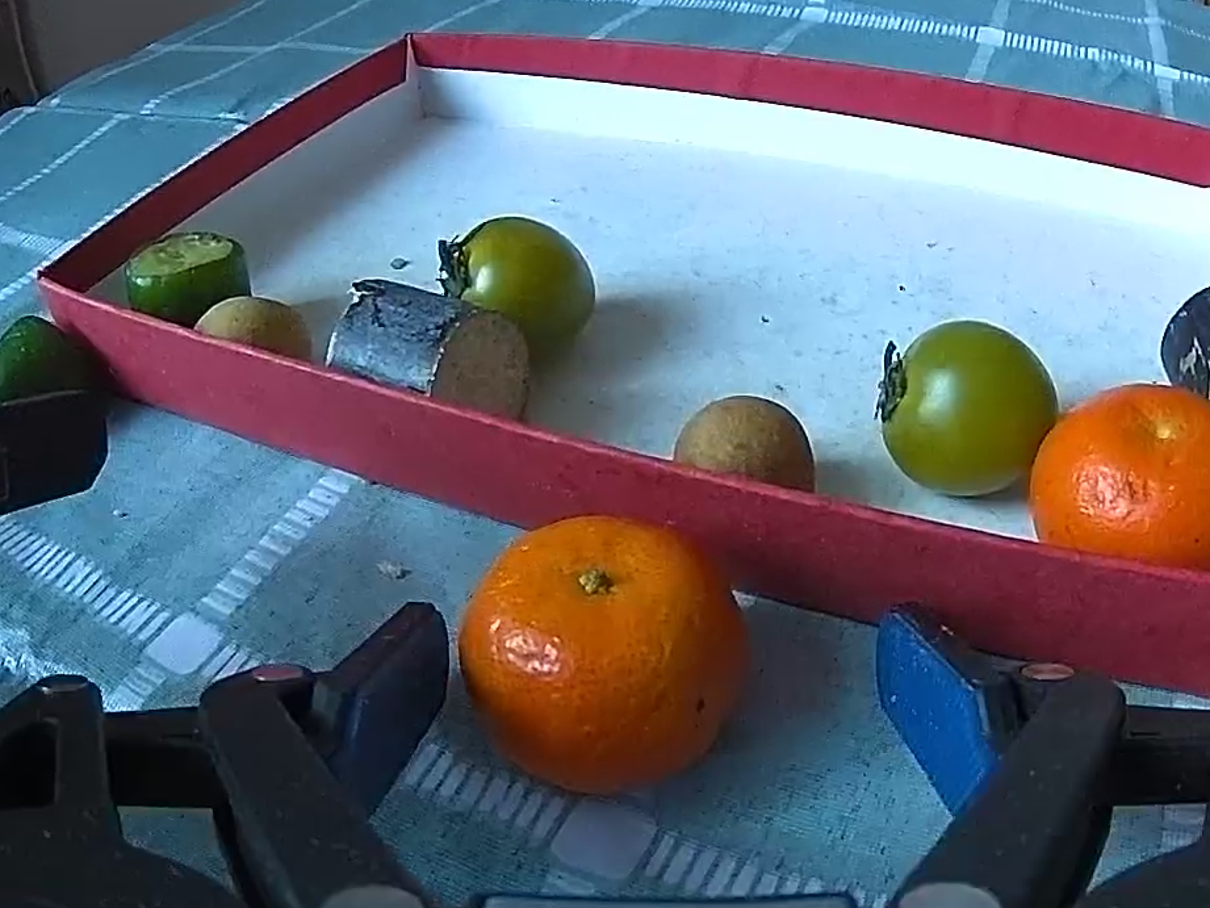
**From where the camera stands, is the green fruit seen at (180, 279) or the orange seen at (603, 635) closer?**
Closer: the orange

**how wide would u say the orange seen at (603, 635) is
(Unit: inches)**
Just about 1.6 in.

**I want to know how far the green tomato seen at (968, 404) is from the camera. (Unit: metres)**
Close to 0.180 m.

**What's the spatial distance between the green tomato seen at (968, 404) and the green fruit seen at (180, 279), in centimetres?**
They're about 18.2 cm apart.

